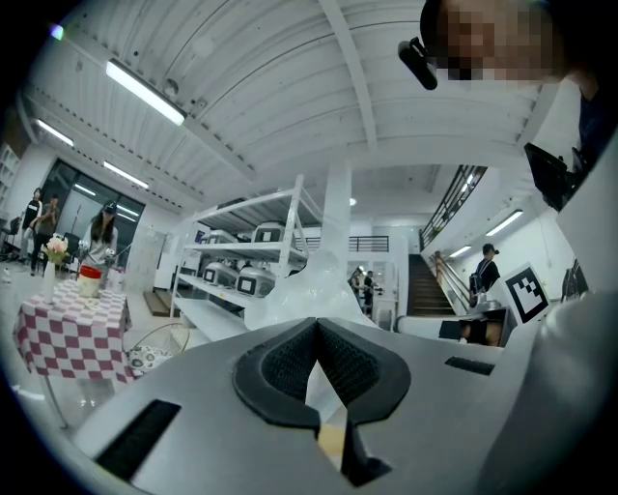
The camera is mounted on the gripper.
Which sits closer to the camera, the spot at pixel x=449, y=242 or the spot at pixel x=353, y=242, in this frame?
the spot at pixel x=449, y=242
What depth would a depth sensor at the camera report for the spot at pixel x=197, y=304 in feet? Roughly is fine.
around 6 feet
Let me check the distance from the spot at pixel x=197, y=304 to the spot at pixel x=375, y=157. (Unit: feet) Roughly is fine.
around 10 feet
